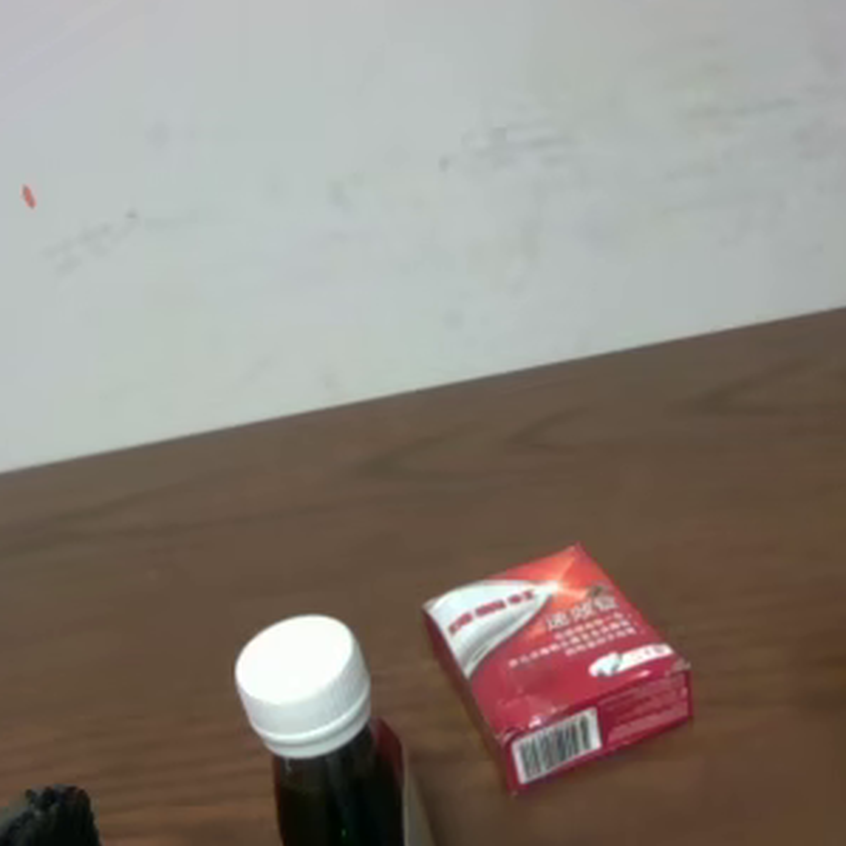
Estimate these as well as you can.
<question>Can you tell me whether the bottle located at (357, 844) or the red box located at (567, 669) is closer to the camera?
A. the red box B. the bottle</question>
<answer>B</answer>
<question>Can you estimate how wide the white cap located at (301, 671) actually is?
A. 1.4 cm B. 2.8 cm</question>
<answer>B</answer>
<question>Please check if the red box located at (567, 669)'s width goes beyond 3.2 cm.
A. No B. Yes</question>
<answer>B</answer>
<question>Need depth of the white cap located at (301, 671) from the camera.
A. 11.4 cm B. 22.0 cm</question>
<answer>B</answer>
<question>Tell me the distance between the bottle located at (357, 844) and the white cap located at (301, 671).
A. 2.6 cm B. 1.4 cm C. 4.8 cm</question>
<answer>C</answer>
